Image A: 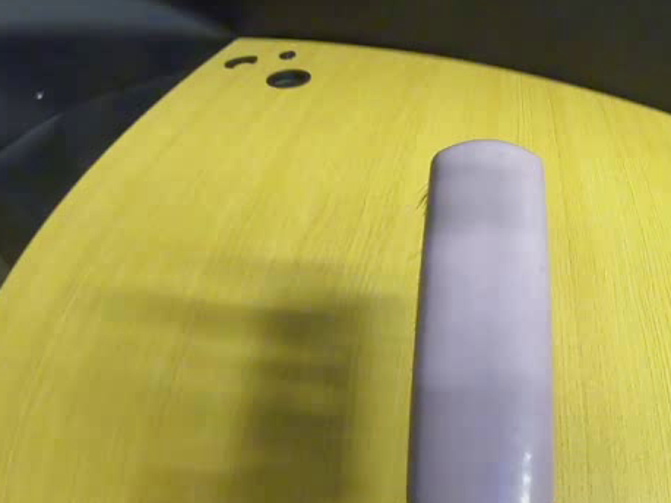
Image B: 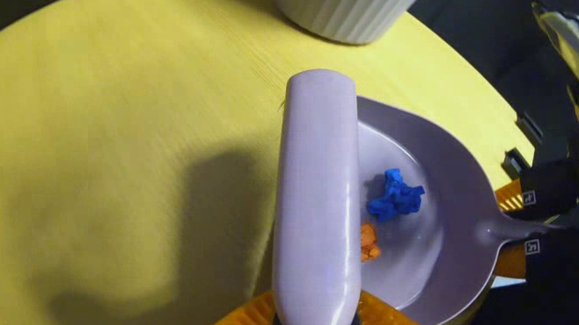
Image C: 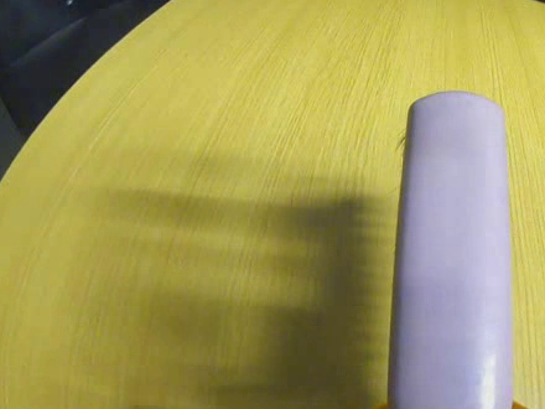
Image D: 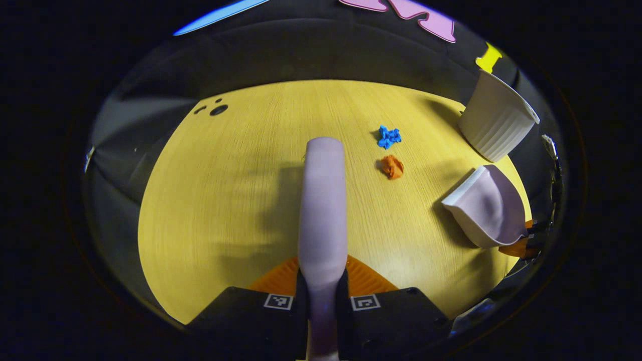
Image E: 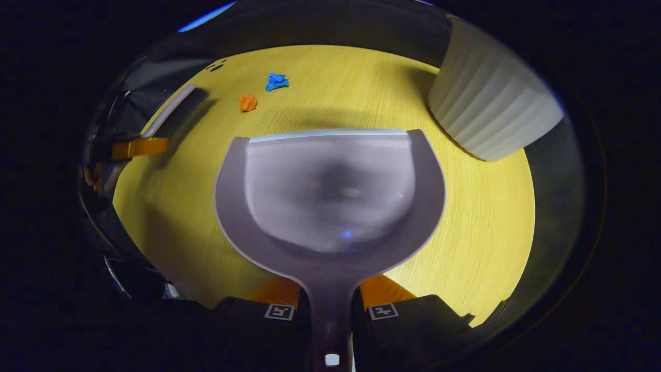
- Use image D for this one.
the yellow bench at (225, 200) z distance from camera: 0.209 m
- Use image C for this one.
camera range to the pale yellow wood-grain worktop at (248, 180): 0.276 m
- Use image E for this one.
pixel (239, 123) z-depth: 0.225 m
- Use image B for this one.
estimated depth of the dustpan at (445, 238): 0.241 m
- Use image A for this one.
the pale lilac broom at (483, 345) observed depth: 0.107 m
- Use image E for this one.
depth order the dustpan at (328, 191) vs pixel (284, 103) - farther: pixel (284, 103)
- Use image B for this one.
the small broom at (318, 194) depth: 0.116 m
